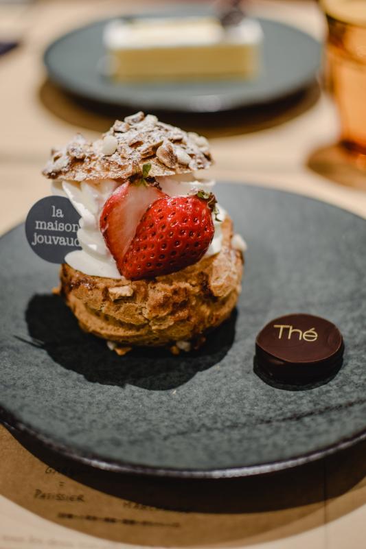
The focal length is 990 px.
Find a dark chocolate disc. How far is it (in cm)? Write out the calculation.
Pixel: (299, 348)
Opposite edges: (255, 351), (343, 346)
Span in pixels = sqrt((343 - 255)^2 + (351 - 346)^2) = 88 px
Real span: about 3.4 cm
Depth = focal length * real span / span in pixels = 990 * 3.4 / 88 = 38.2 cm
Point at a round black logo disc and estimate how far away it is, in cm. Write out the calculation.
Pixel: (53, 228)
Opposite edges: (52, 196), (53, 262)
Span in pixels = sqrt((53 - 52)^2 + (262 - 196)^2) = 66 px
Real span: about 2.7 cm
Depth = focal length * real span / span in pixels = 990 * 2.7 / 66 = 40.5 cm
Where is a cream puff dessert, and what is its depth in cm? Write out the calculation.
Pixel: (146, 237)
Opposite edges: (117, 120), (175, 353)
Span in pixels = sqrt((175 - 117)^2 + (353 - 120)^2) = 240 px
Real span: about 9.6 cm
Depth = focal length * real span / span in pixels = 990 * 9.6 / 240 = 39.6 cm
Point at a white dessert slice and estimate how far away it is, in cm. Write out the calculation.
Pixel: (182, 49)
Opposite edges: (106, 49), (260, 49)
Span in pixels = 260 - 106 = 154 px
Real span: about 10.3 cm
Depth = focal length * real span / span in pixels = 990 * 10.3 / 154 = 66.2 cm
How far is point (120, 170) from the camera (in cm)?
38.9
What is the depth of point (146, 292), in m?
0.395
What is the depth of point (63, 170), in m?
0.398
